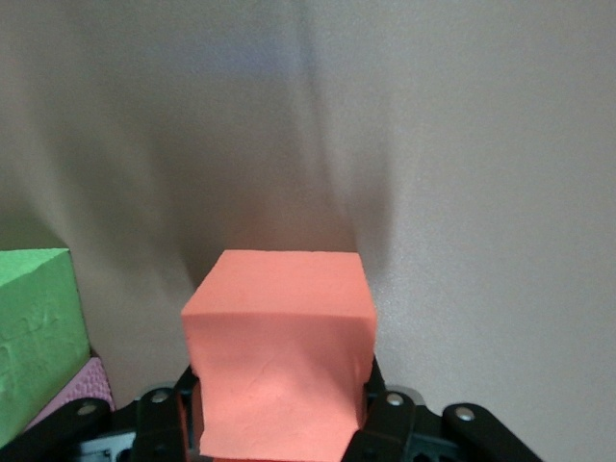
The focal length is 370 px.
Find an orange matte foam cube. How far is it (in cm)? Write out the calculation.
Position in the image: (281, 322)
Edge pixels: (190, 354), (372, 357)
Size in pixels = sqrt((372 - 190)^2 + (357 - 354)^2) = 182 px
Physical size: about 5.8 cm
Distance from the camera = focal length * physical size / size in pixels = 370 * 5.8 / 182 = 11.8 cm
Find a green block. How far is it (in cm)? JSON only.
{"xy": [43, 336], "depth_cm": 15.6}
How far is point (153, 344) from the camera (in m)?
0.19
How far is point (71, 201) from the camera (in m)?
0.16
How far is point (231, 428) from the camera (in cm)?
12.7
